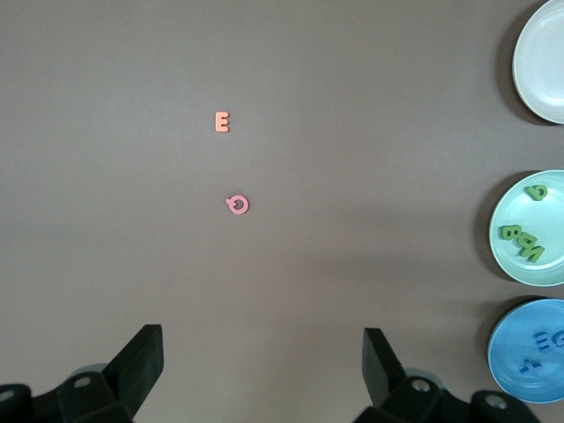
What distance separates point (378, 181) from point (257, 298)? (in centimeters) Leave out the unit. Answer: 29.4
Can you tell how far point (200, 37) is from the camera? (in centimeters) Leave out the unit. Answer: 54.7
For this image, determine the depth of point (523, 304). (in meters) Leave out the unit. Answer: 0.594
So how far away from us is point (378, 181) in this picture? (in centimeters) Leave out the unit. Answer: 57.9
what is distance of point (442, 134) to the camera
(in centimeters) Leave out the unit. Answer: 56.6
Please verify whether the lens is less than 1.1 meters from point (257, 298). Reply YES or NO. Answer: YES.
